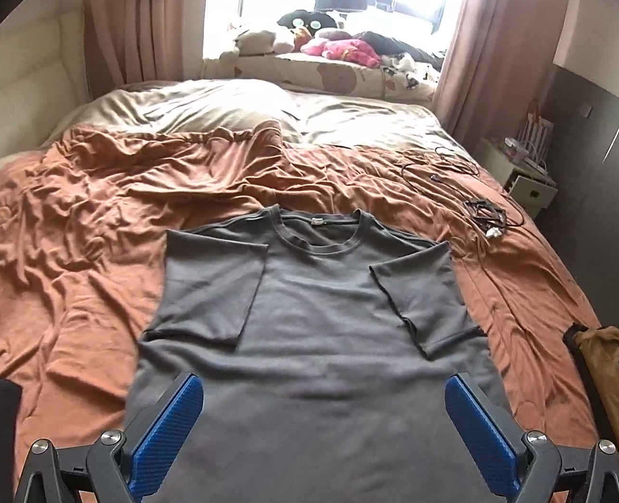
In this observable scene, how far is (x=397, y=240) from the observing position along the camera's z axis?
0.564 meters

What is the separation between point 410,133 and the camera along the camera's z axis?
1.033 metres

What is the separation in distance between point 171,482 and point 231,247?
390 millimetres

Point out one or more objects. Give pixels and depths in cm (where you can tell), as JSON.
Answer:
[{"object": "charger", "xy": [487, 216], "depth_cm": 66.1}, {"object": "grey T-shirt", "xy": [320, 340], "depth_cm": 40.7}, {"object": "tan garment", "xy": [612, 383]}, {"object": "rust-brown bedspread", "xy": [56, 254]}]

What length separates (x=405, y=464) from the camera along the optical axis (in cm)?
27.8

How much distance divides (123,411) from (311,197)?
508mm

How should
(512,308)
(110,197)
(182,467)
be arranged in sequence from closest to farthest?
1. (182,467)
2. (512,308)
3. (110,197)

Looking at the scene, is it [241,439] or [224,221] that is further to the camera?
[224,221]

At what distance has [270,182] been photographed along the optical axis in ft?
2.081

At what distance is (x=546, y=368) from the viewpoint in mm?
380

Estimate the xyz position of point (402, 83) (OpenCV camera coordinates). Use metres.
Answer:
(0.466, -0.897, 1.315)

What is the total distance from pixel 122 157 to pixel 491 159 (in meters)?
1.634

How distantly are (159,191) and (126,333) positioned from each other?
12.83 inches

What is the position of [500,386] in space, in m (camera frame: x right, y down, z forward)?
(0.299, 0.201, 0.354)

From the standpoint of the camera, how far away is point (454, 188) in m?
0.751

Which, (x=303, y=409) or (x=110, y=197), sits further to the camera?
(x=110, y=197)

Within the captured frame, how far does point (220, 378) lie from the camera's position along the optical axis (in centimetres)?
34.4

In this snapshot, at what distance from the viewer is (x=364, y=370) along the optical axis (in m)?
0.374
